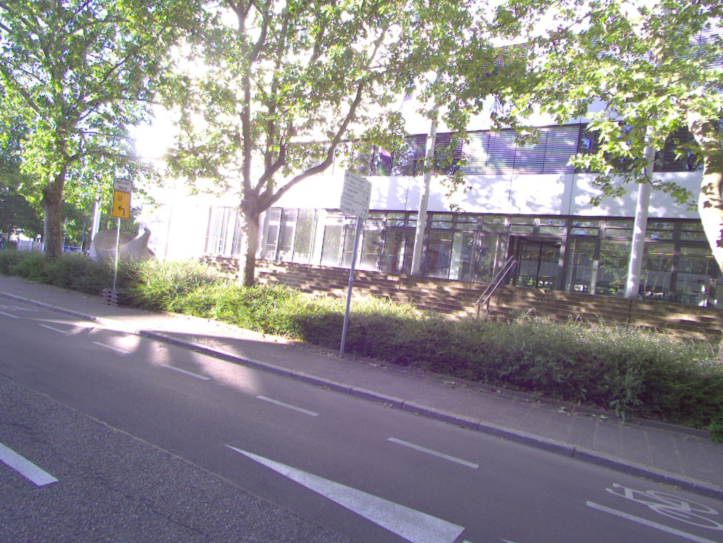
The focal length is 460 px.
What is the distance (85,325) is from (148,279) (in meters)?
2.94

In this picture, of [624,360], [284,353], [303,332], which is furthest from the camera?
[303,332]

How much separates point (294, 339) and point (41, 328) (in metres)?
4.95

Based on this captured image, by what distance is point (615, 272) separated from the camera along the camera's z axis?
49.5 meters

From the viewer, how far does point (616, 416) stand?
6953mm

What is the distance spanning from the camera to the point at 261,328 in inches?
415

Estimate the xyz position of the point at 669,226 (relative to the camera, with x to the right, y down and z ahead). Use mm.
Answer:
(14332, -2001, 21940)

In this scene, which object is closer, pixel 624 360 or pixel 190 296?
pixel 624 360

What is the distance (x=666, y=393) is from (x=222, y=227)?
27.2 m

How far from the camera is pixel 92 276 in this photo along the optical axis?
14066mm

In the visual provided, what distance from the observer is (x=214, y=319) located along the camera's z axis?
11414 mm

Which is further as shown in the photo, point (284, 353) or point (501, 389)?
point (284, 353)

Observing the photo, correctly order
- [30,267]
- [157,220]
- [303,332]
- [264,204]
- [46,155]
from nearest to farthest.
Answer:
[303,332]
[264,204]
[46,155]
[30,267]
[157,220]

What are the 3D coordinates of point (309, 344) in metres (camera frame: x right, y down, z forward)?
(-1.14, 1.55, 9.95)

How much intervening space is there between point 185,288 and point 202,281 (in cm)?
97

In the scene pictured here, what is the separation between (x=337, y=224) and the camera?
25454 millimetres

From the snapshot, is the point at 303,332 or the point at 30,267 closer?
the point at 303,332

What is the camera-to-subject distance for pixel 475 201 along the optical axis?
21.5 m

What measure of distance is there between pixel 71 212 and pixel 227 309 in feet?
153

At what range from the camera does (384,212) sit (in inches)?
948

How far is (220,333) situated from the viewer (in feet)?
33.7

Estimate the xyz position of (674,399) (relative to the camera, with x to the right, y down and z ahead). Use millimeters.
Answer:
(4470, 1760, 6676)

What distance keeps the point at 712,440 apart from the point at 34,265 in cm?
1931
